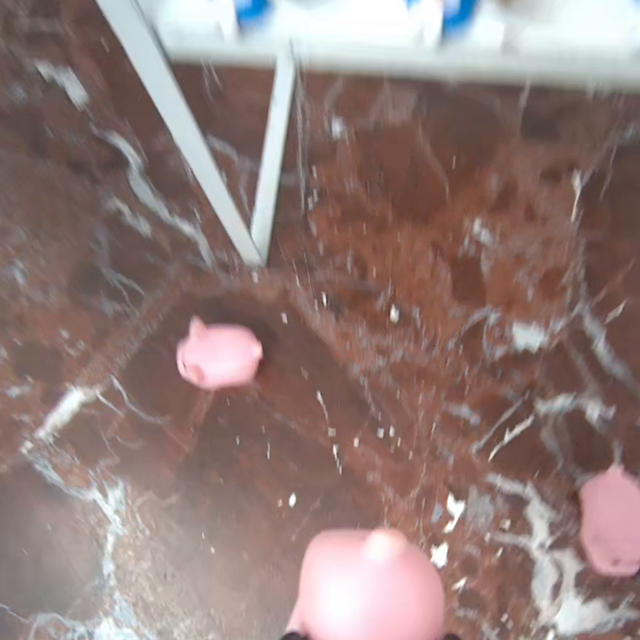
**Question:** Depth estimate for the small rounded pink plastic pig at (x=217, y=355), please.
**Answer:** 0.278 m

**Question:** Width across the small rounded pink plastic pig at (x=217, y=355), please.
**Answer:** 0.045 m

